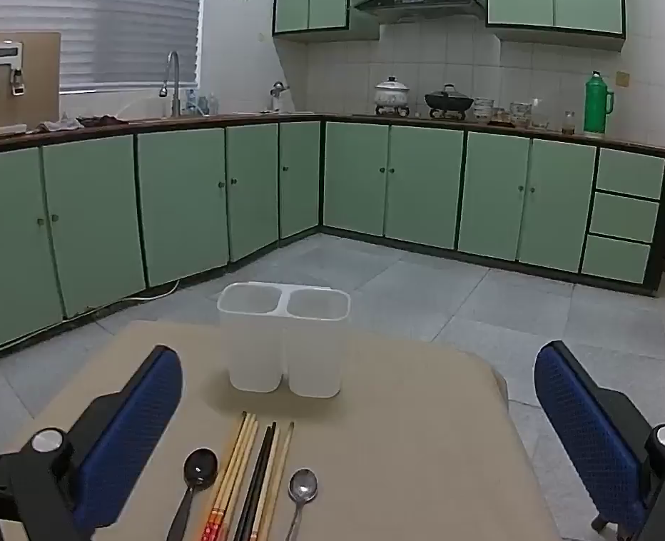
Please report the distance between the lens and the spot at x=571, y=282. Answer: 2.13 m
Which is at a greater distance from the camera, the spot at x=361, y=76 or the spot at x=132, y=308? Answer: The spot at x=361, y=76
distance camera the spot at x=594, y=372 Answer: 1.36 m
How big is the depth gap between the spot at x=465, y=79 and the spot at x=529, y=268? Answer: 0.35 m
